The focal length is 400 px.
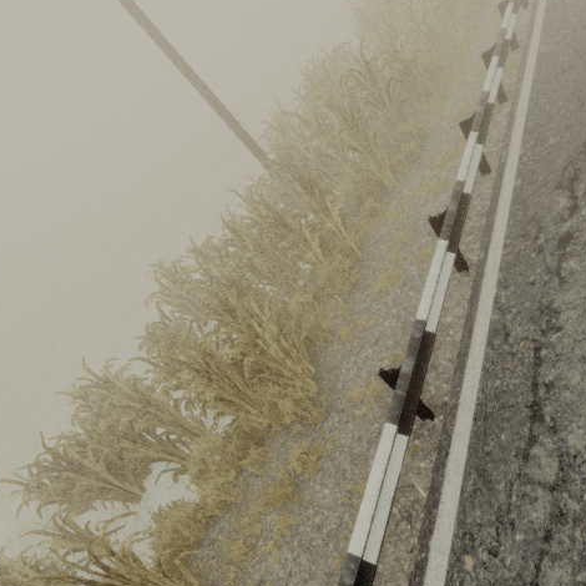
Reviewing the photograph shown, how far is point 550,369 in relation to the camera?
3263 mm

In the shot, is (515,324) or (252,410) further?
(252,410)

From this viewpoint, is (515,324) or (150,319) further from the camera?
(150,319)

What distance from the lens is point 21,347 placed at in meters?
26.4

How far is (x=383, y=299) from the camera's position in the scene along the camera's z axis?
5.65 m

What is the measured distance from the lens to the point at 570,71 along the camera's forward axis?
607cm

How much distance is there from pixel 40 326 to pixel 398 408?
29792 millimetres

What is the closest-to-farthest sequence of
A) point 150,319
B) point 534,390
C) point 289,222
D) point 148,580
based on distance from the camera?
point 534,390 < point 148,580 < point 289,222 < point 150,319

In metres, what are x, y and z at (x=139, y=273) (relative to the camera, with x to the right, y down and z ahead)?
(-6.96, -0.81, 18.93)

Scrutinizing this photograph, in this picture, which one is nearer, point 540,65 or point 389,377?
point 389,377

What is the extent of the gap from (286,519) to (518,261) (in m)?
3.79

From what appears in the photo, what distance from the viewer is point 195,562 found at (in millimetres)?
4675

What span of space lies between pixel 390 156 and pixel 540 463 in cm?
673

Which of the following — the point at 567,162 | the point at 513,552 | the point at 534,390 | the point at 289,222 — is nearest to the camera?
the point at 513,552

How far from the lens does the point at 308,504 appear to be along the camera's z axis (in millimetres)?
4177

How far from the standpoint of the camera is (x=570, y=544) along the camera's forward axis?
2.40 m

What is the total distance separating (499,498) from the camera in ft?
9.44

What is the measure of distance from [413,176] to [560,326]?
4.69 m

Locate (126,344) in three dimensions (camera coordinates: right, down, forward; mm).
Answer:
(-5350, 1732, 13298)

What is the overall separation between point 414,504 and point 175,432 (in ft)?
13.4

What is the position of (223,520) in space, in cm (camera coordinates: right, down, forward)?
(-84, 283, 482)
